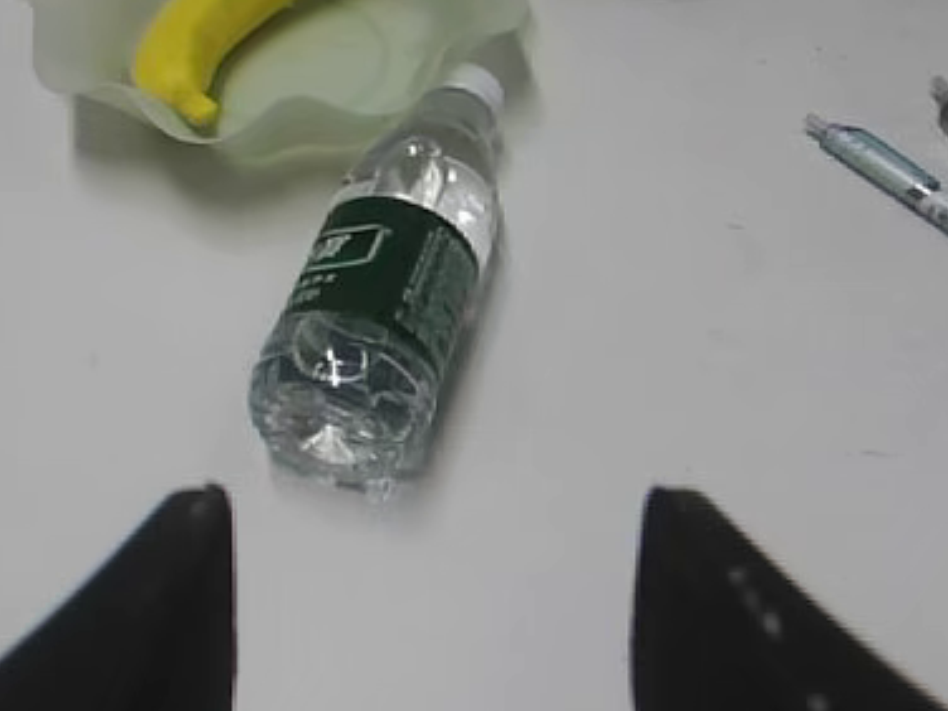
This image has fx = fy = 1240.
Q1. Quick check: width of the bottle at pixel [361, 346], in m?
A1. 0.059 metres.

Q2. How far away does the bottle at pixel [361, 346] sit from the point where this was shot, in m?
A2. 0.383 metres.

